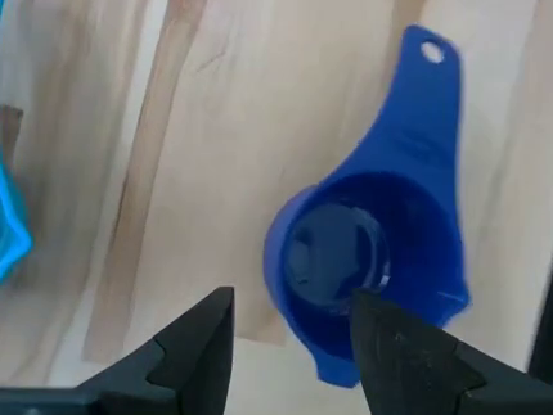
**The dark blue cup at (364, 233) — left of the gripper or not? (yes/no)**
no

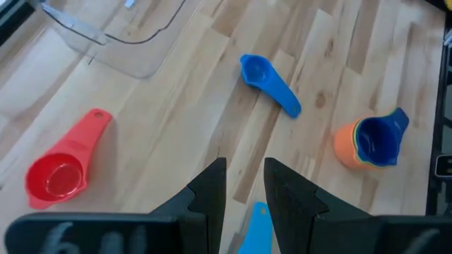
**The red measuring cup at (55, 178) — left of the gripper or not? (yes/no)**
yes

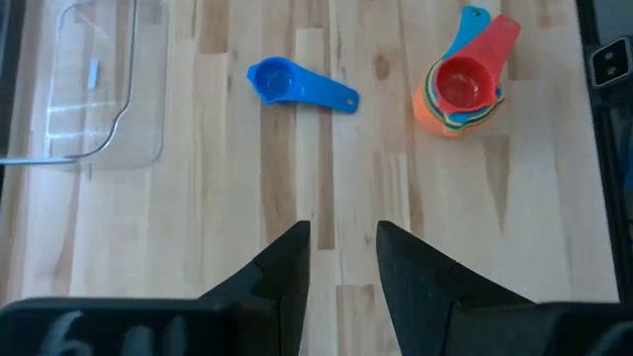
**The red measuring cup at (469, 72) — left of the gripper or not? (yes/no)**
no

